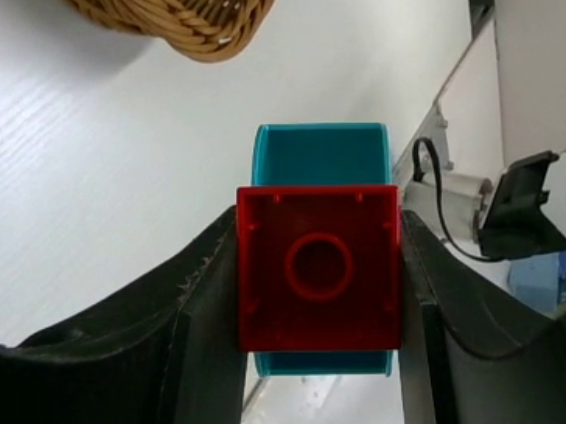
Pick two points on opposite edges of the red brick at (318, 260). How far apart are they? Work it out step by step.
Real span ≈ 3.1 cm
Edge pixels: (318, 187), (318, 351)
Span in pixels = 351 - 187 = 164 px
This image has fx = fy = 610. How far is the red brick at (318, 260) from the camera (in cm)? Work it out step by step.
Distance = focal length * real span / span in pixels = 610 * 3.1 / 164 = 11.5 cm
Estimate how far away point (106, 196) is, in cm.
29.6
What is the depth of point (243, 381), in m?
0.124
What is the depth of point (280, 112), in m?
0.417
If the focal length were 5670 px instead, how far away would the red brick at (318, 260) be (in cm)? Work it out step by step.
Distance = focal length * real span / span in pixels = 5670 * 3.1 / 164 = 107.2 cm
